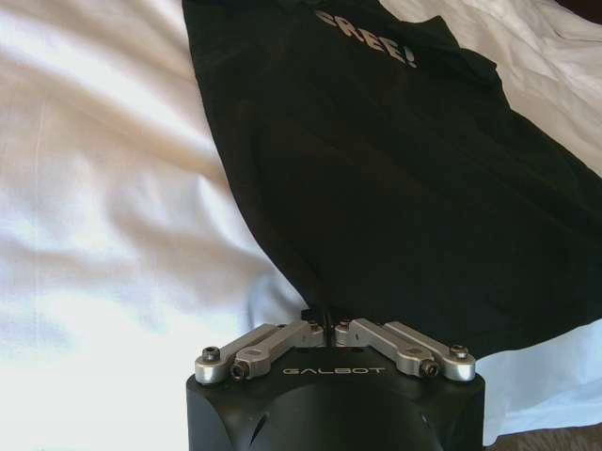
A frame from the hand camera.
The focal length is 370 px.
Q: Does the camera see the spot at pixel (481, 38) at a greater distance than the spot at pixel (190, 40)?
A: Yes.
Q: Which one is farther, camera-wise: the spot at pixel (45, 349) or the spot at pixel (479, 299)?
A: The spot at pixel (479, 299).
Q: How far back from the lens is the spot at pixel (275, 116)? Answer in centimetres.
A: 27.5 cm.
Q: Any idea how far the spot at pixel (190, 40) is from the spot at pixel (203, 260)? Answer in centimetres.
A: 21.2 cm.
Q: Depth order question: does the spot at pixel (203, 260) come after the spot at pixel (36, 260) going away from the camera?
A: Yes.
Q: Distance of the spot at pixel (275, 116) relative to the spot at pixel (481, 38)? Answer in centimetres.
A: 77.7 cm.
